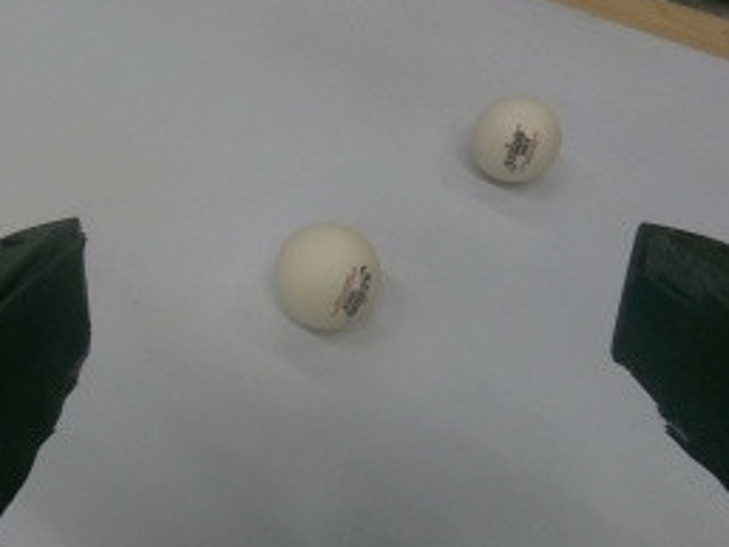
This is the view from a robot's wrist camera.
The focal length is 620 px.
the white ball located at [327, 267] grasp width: 0.038 m
